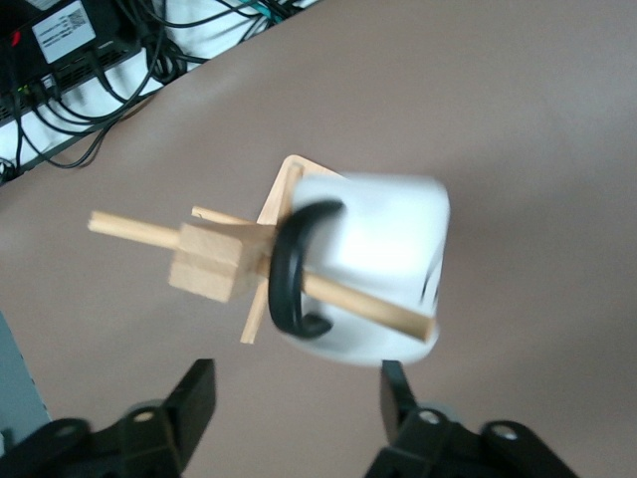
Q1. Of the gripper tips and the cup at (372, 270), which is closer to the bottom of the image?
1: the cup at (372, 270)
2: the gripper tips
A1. 2

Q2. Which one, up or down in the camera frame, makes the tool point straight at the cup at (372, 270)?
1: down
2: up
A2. 2

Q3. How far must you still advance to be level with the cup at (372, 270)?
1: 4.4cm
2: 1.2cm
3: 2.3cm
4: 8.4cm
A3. 3

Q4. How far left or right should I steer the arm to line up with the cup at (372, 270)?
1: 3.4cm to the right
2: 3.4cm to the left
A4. 1

